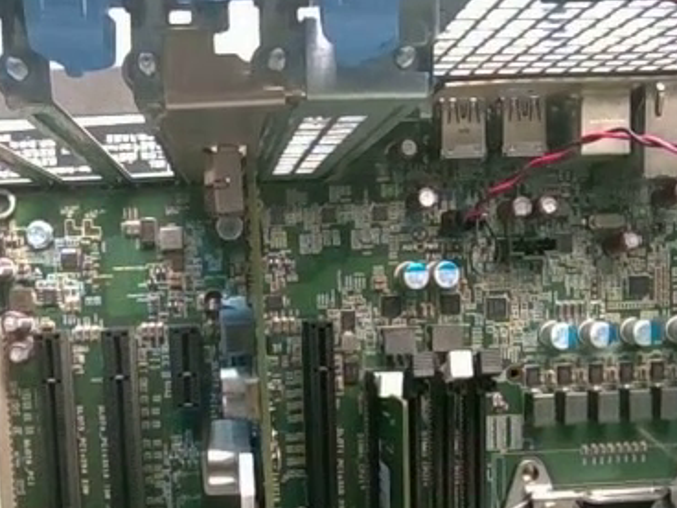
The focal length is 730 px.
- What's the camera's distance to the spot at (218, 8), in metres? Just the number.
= 0.113
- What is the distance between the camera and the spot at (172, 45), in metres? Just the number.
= 0.114
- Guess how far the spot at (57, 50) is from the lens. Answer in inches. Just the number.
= 4.1
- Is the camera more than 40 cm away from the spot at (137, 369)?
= nope
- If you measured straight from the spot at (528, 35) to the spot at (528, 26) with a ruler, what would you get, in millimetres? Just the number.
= 6
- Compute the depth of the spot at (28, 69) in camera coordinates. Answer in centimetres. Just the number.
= 11.0
